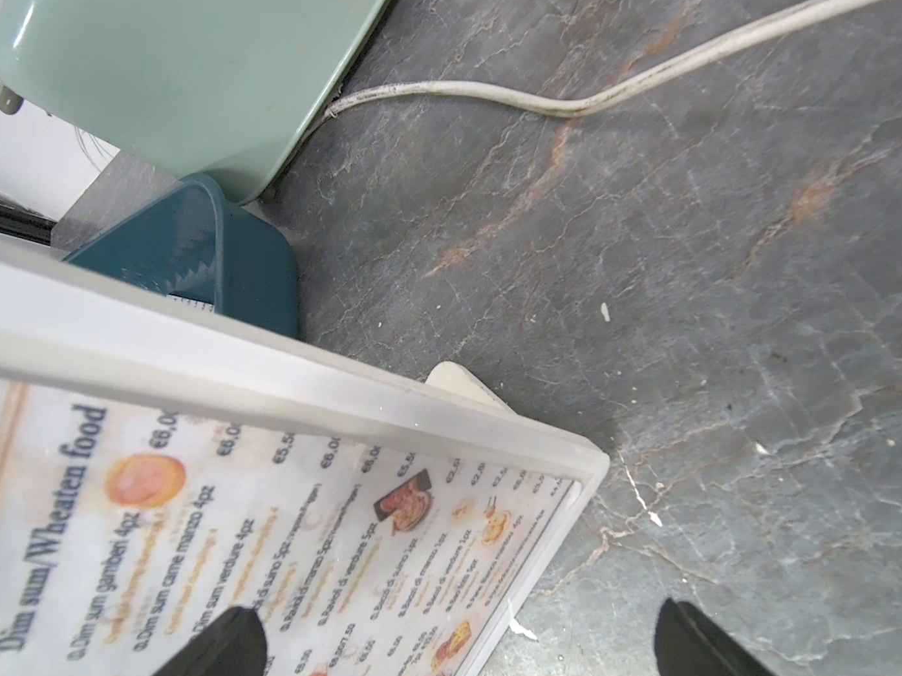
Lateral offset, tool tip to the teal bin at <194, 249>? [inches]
9.0 in to the left
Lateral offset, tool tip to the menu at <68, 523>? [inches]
3.4 in to the left
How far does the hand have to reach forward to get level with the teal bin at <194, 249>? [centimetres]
31.2 cm
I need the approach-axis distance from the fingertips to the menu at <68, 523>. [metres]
0.008 m
